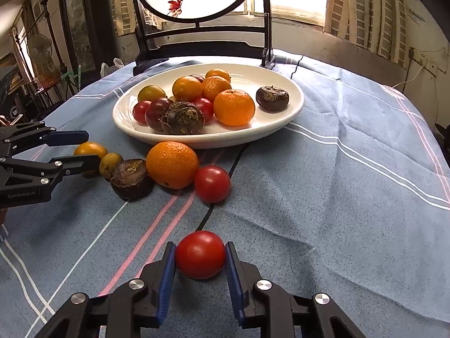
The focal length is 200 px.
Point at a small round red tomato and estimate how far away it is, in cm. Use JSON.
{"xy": [200, 254], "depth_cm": 10.7}
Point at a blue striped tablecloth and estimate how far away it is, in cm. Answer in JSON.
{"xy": [343, 204], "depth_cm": 14.0}
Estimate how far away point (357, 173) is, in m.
0.159
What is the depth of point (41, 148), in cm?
27.0
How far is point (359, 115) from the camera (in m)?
0.227
